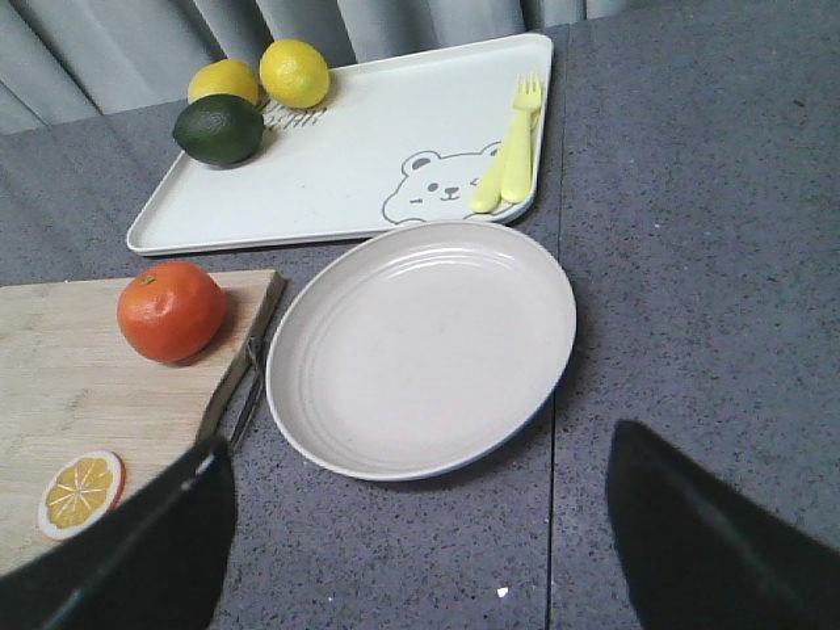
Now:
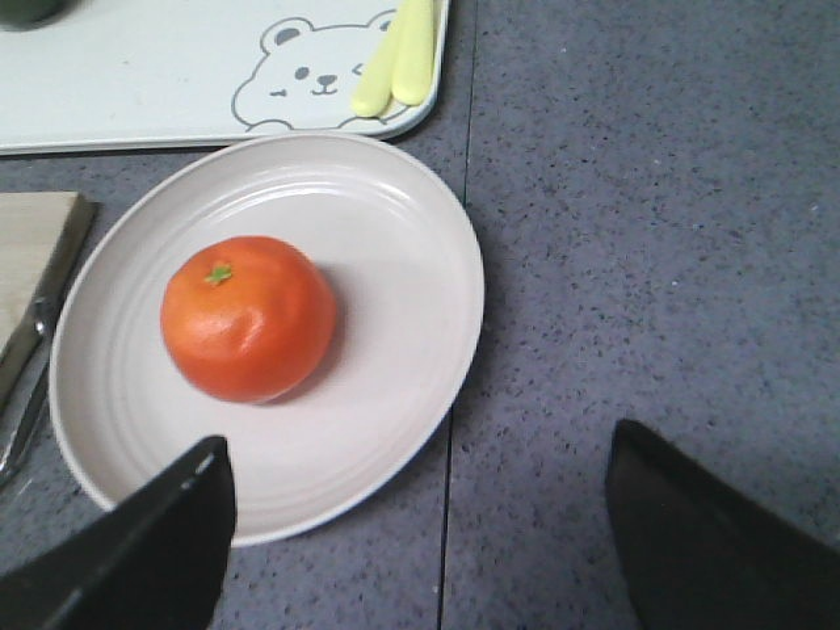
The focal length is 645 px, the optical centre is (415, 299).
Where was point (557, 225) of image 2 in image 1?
[631, 278]
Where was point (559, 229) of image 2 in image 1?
[633, 281]
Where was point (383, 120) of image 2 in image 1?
[495, 214]
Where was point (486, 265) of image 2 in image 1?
[577, 305]
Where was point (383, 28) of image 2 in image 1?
[493, 154]
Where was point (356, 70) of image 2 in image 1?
[473, 182]
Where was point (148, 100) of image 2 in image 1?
[322, 210]
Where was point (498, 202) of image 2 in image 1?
[584, 265]
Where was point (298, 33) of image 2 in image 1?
[429, 161]
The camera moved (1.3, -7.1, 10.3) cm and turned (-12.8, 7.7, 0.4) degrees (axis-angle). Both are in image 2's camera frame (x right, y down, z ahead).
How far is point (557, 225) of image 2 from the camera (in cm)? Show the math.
Match in image 1: (631, 278)
Lens distortion: small
Without the rotation = (631, 278) rotated by (12.8, -7.7, -0.4) degrees = (543, 132)
Shift in y = 132 - 225 = -93 px
Pixels from centre = 132 - 299 = -167 px
Depth = (focal length · move down - pixels from centre · move ahead) / shift = (645 · (-7.1) - (-167) · 10.3) / (-93) = (-4579.5 - (-1720.1)) / (-93) = -2859.4 / (-93) = 30.7 cm
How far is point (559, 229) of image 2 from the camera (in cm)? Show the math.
Match in image 1: (633, 281)
Lens distortion: small
Without the rotation = (633, 281) rotated by (12.8, -7.7, -0.4) degrees = (544, 135)
Shift in y = 135 - 229 = -94 px
Pixels from centre = 135 - 299 = -164 px
Depth = (focal length · move down - pixels from centre · move ahead) / shift = (645 · (-7.1) - (-164) · 10.3) / (-94) = (-4579.5 - (-1689.2)) / (-94) = -2890.3 / (-94) = 30.7 cm
